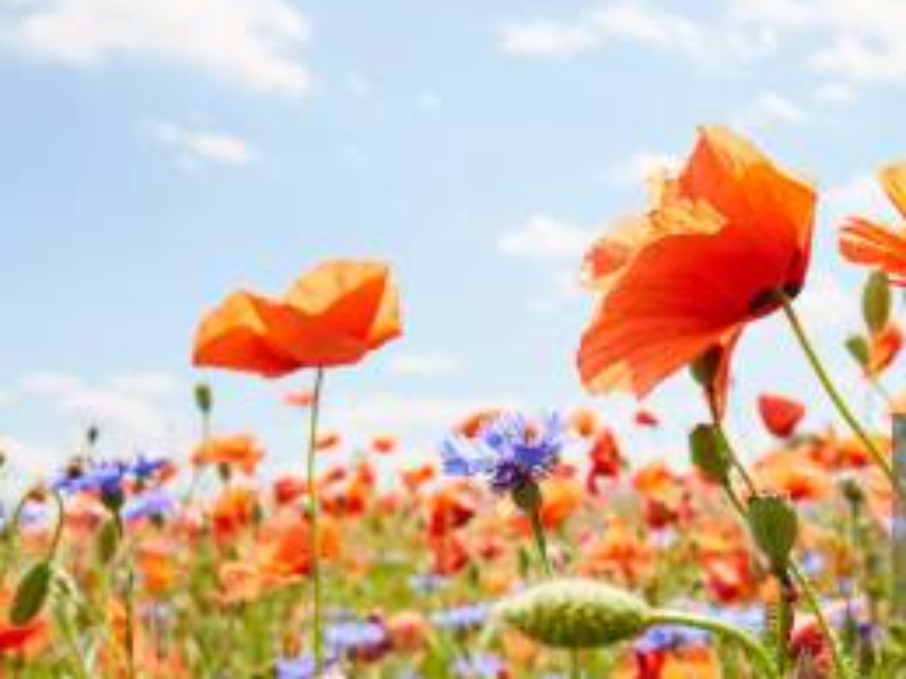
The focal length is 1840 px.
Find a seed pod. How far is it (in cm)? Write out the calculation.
Position in the image: (575, 614)
Edges: (494, 610), (652, 617)
Apparent size = √((652 - 494)² + (617 - 610)²) = 158 px
Actual size ≈ 2.1 cm
Distance from the camera = focal length · actual size / apparent size = 1840 · 2.1 / 158 = 24.5 cm
